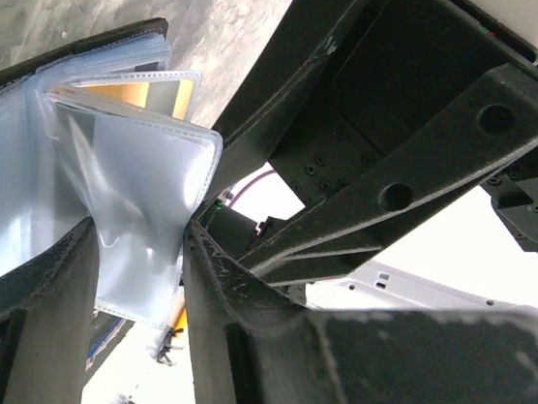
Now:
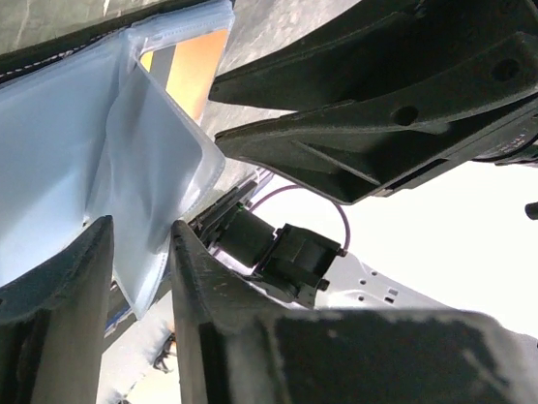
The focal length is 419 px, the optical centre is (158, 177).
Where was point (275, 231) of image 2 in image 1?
[258, 225]
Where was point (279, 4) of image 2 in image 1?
[219, 1]
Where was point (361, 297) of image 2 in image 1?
[351, 286]
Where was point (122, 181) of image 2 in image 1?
hidden
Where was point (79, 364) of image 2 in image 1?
on the gripper
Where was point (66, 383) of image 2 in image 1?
on the gripper
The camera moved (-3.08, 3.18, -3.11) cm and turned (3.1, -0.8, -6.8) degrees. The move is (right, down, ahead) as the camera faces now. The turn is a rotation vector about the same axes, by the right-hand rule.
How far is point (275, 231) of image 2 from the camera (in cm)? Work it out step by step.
Match in image 1: (258, 225)
Lens distortion: small
Corrected for the turn = (258, 225) rotated by (-3.1, 0.8, 6.8) degrees = (257, 260)
Parallax in y = 260 - 231 = 29 px
Pixels from centre = 260 - 177 = 83 px
Depth = (focal length × move down - pixels from centre × move ahead) / parallax = (419 × 3.18 - 83 × (-3.11)) / 29 = (1332.42 - (-258.13)) / 29 = 1590.55 / 29 = 54.8 cm
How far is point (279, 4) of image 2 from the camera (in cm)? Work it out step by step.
Match in image 1: (219, 1)
Lens distortion: small
Corrected for the turn = (219, 1) rotated by (-3.1, 0.8, 6.8) degrees = (242, 35)
Parallax in x = 242 - 279 = -37 px
Pixels from centre = 242 - 158 = 84 px
Depth = (focal length × move right - pixels from centre × move ahead) / parallax = (419 × (-3.08) - 84 × (-3.11)) / (-37) = (-1290.52 - (-261.24)) / (-37) = -1029.28 / (-37) = 27.8 cm
